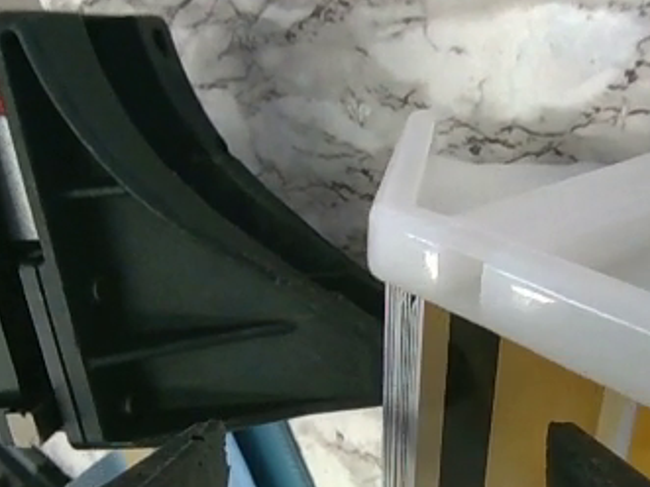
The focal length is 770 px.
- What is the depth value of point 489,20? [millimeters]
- 177 mm.
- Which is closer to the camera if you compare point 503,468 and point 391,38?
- Point 503,468.
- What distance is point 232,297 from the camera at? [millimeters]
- 189 mm.
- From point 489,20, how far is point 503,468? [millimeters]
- 100 mm.
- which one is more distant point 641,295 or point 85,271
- Point 85,271.
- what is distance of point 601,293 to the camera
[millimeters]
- 80 mm.
